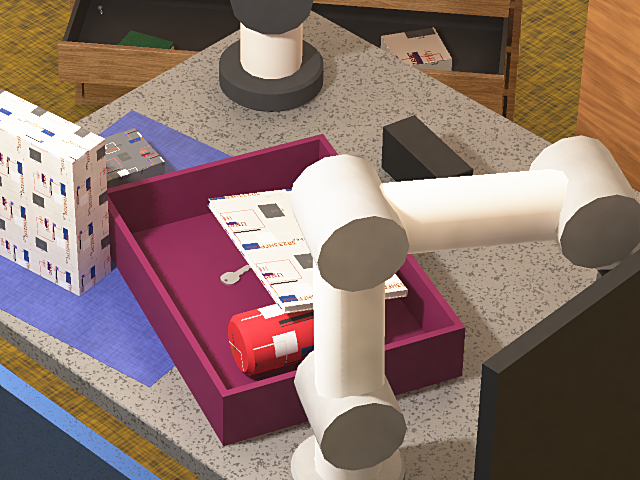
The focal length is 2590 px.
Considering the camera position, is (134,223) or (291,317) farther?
(134,223)

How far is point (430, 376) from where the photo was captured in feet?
9.782

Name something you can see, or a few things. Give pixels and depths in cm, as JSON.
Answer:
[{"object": "box", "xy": [52, 196], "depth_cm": 303.2}]

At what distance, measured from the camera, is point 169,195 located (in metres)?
3.181

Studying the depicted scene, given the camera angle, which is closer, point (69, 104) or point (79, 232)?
point (79, 232)

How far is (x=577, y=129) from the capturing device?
13.741 ft

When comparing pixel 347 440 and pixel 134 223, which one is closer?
pixel 347 440

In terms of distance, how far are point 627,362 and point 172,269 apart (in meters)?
0.731

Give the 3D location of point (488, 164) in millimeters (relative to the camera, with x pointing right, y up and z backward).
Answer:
(216, 97, -3318)

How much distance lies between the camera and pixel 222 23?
4662mm

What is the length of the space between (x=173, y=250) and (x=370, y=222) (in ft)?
2.139

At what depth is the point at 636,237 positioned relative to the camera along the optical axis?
268.5 centimetres

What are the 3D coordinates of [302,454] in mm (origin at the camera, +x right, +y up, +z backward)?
(-19, -236, -2849)

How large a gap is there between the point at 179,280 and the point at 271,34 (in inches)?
15.88

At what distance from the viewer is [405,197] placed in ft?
8.560

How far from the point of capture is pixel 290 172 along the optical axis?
3242 millimetres

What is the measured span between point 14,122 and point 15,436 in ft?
2.013

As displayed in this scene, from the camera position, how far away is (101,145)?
3010mm
